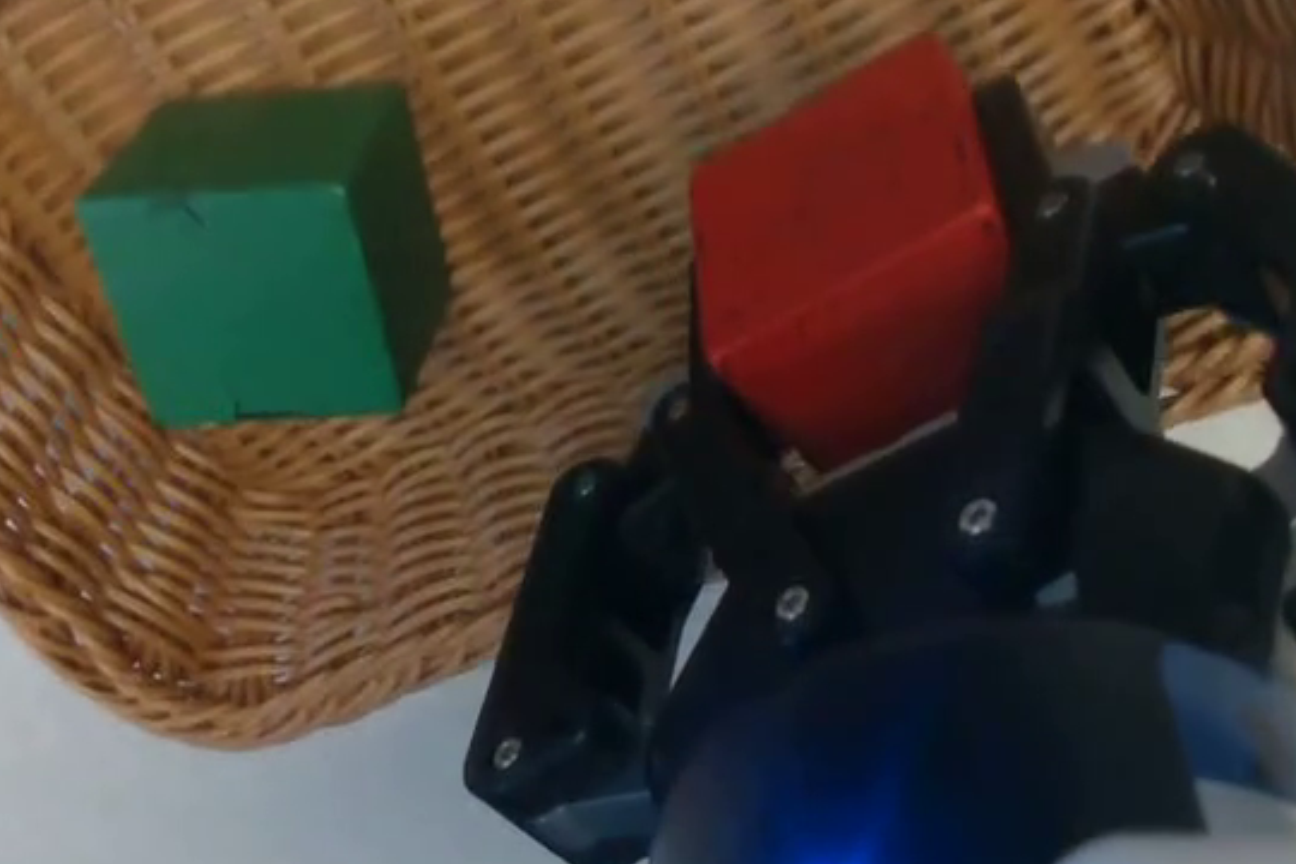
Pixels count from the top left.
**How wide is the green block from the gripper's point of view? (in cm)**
7.1 centimetres

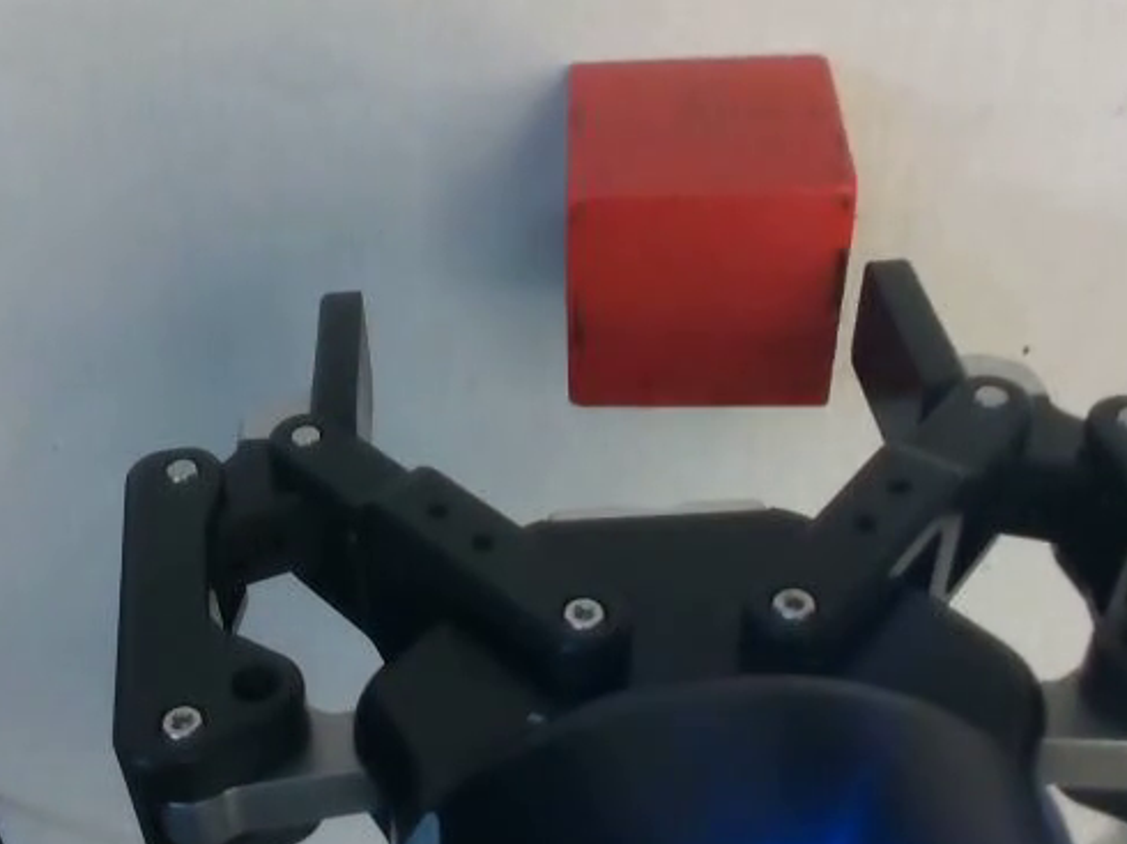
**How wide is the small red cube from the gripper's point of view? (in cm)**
4.9 centimetres

